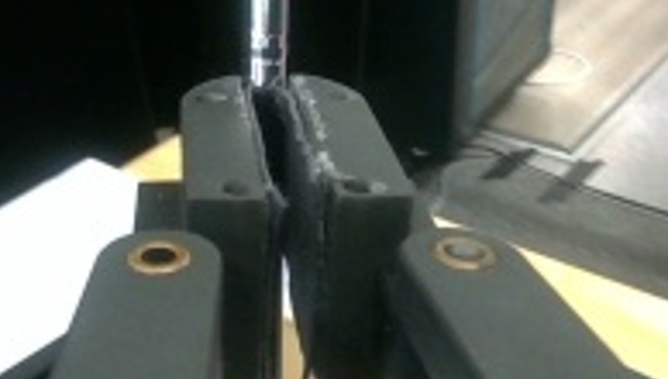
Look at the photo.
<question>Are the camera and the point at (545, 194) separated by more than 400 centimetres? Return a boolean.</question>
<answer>false</answer>
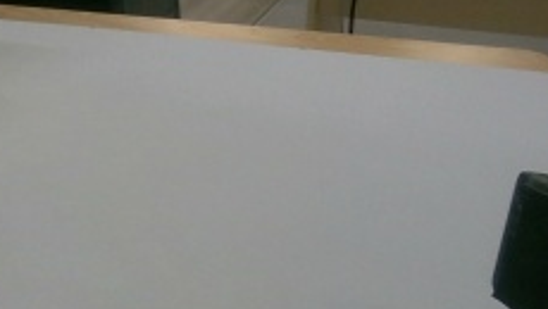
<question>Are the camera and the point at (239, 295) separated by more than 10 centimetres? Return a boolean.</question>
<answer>true</answer>
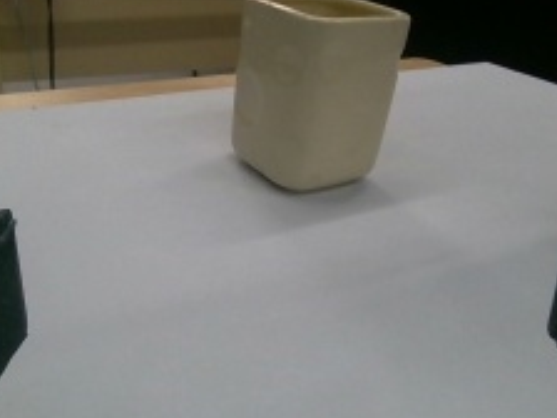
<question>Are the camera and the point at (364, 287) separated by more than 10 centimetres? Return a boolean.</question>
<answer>true</answer>
